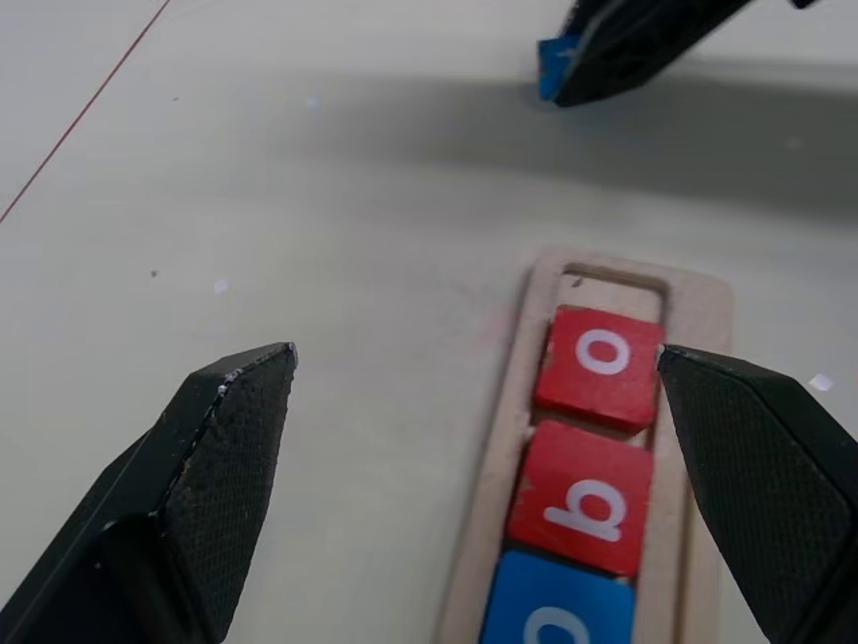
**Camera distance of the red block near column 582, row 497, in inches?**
5.1in

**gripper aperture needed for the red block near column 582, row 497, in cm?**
3.0cm

